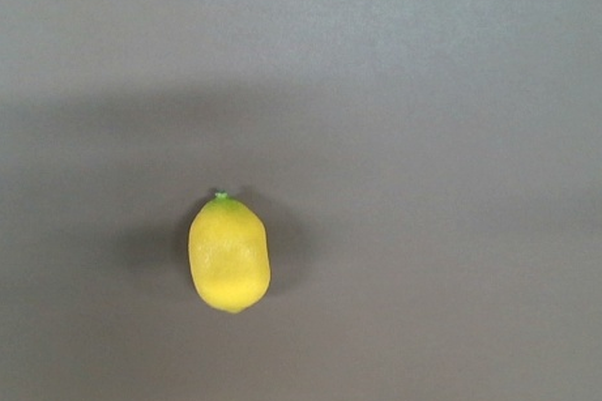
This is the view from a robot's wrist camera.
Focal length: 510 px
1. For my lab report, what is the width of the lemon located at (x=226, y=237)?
5.7 centimetres
